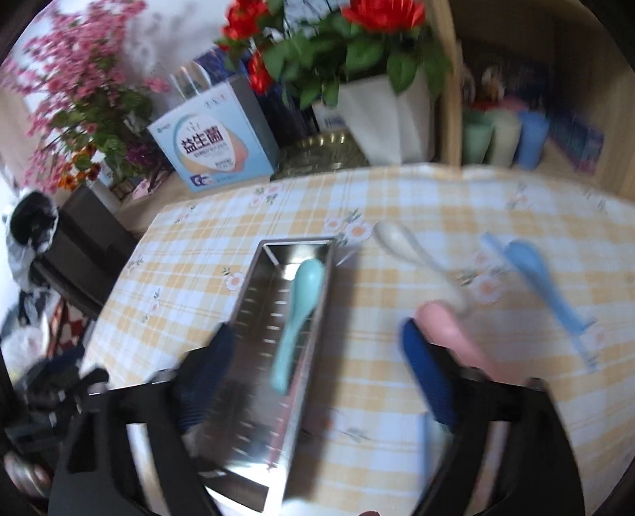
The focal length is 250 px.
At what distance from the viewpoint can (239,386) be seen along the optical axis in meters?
0.23

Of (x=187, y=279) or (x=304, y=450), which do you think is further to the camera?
(x=187, y=279)

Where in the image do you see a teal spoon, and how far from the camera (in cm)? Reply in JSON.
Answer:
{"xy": [299, 300], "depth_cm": 26.4}

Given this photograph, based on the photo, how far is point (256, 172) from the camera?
532 millimetres

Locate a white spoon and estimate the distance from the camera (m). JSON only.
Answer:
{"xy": [416, 256], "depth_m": 0.266}

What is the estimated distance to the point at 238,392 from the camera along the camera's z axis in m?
0.23

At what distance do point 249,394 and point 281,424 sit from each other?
4.8cm

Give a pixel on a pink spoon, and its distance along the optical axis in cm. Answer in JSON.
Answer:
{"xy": [452, 337], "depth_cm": 19.4}

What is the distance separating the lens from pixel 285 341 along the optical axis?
9.14 inches

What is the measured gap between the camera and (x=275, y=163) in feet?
1.74

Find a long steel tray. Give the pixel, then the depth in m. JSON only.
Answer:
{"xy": [255, 292], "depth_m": 0.276}

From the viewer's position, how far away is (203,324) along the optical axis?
29.6 cm

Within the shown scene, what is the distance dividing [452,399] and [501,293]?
213 millimetres

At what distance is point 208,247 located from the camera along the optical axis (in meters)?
0.39

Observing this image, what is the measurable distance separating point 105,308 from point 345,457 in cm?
55.1

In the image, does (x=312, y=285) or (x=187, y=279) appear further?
(x=187, y=279)

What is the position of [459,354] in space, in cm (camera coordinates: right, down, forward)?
(12.6, 8.5, 18.4)

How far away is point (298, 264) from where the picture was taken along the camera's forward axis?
12.30 inches

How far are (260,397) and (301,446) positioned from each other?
0.218 feet

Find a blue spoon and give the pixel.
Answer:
[537,276]

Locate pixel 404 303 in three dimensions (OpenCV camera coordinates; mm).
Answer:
(89, 46, 242)

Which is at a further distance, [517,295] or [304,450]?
[517,295]
